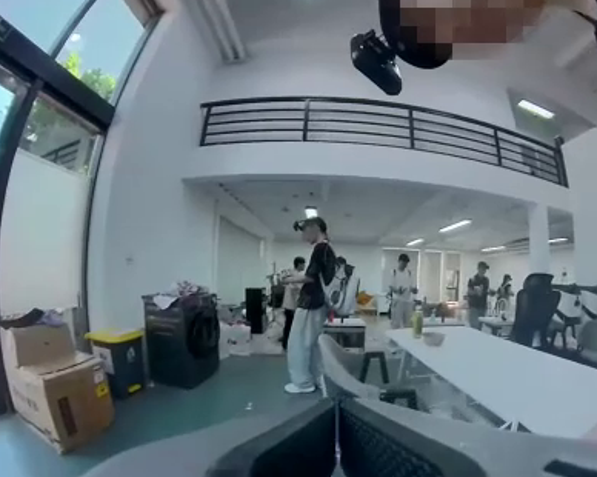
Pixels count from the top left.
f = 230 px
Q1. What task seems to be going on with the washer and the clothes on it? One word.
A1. Laundry

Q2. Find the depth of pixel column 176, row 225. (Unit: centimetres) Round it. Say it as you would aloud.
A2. Two hundred ninety-six centimetres.

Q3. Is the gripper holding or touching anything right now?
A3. No, the gripper doesn't appear to be holding anything.

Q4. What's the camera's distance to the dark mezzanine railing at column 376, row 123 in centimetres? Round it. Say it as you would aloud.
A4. Three hundred five centimetres.

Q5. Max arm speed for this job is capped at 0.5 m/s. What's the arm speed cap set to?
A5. The arm speed cap is 0.5 m/s.

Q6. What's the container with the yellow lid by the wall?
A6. It's a trash bin.

